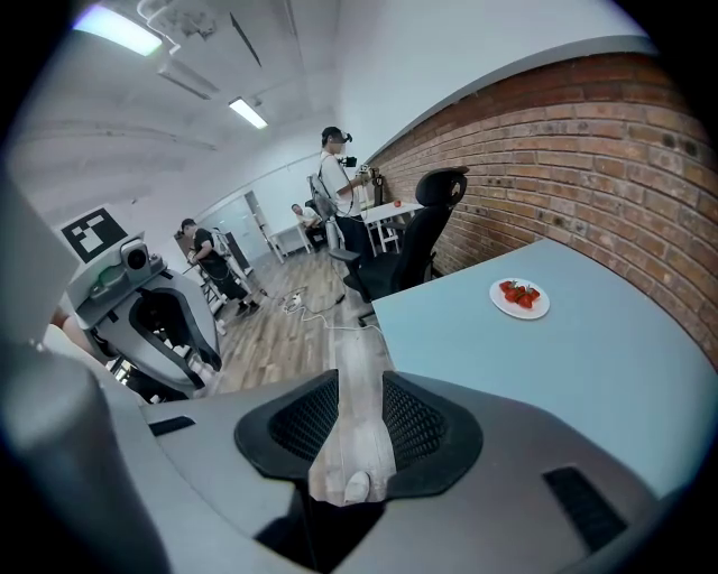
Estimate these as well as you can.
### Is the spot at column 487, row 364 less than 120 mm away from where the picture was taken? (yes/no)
no

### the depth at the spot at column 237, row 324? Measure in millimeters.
2076 mm

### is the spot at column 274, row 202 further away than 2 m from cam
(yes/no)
yes

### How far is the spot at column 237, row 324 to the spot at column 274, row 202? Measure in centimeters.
289.0 cm

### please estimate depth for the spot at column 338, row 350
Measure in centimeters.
131.3 cm

